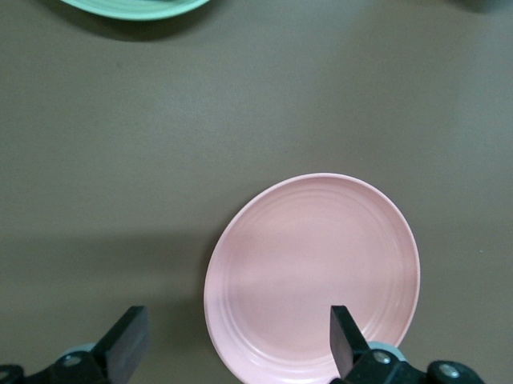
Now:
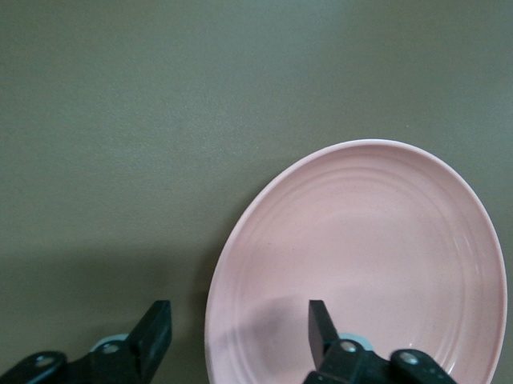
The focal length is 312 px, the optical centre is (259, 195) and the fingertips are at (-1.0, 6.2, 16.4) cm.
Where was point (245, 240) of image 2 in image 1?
[235, 234]
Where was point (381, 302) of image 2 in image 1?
[330, 284]
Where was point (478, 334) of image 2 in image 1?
[398, 310]
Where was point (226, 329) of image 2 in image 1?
[219, 296]
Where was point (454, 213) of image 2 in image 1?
[388, 225]
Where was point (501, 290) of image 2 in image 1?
[416, 281]
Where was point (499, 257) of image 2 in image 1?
[416, 259]
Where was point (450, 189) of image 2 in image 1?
[385, 209]
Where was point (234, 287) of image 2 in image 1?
[226, 264]
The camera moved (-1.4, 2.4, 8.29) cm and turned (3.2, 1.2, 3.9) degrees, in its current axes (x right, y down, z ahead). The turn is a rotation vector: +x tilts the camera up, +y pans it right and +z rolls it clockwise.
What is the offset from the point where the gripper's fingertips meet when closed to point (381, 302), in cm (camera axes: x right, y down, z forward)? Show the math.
In image 1: (330, 284)
Lens distortion: small
Without the rotation = (330, 284) rotated by (-3.2, -1.2, -3.9) degrees = (331, 298)
Disparity in x = 331 - 381 = -50 px
Pixels from centre = 331 - 259 = 72 px
Depth = (focal length * move right - pixels from centre * move ahead) / disparity = (312 * (-1.4) - 72 * 8.29) / (-50) = (-436.8 - 596.88) / (-50) = -1033.68 / (-50) = 20.7 cm
Right of the camera: about 8.2 cm
Down from the camera: about 7.2 cm
Offset = (right, down, depth) - fingertips = (8.2, 7.2, 20.7) - (-1.0, 6.2, 16.4) = (9.2, 1.0, 4.3) cm
Between the fingers? no
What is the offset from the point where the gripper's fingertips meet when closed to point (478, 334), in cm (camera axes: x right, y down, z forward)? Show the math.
In image 1: (398, 310)
Lens distortion: small
Without the rotation = (398, 310) rotated by (-3.2, -1.2, -3.9) degrees = (401, 319)
Disparity in x = 401 - 478 = -77 px
Pixels from centre = 401 - 259 = 142 px
Depth = (focal length * move right - pixels from centre * move ahead) / disparity = (312 * (-1.4) - 142 * 8.29) / (-77) = (-436.8 - 1177.18) / (-77) = -1613.98 / (-77) = 21.0 cm
Right of the camera: about 15.0 cm
Down from the camera: about 9.5 cm
Offset = (right, down, depth) - fingertips = (15.0, 9.5, 21.0) - (-1.0, 6.2, 16.4) = (16.0, 3.3, 4.6) cm
Between the fingers? no
